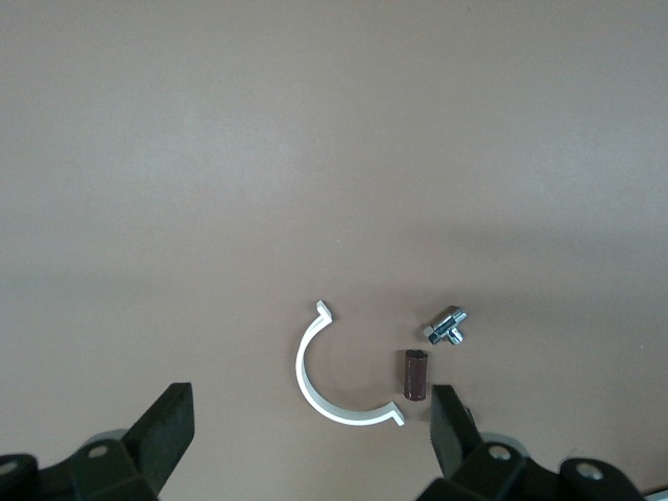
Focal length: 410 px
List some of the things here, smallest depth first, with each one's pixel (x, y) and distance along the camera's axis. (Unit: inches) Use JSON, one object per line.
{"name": "silver metal pipe fitting", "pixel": [446, 326], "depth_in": 20.6}
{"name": "dark brown cylinder", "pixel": [415, 360], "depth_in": 20.6}
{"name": "white curved plastic handle", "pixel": [351, 418], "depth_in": 21.7}

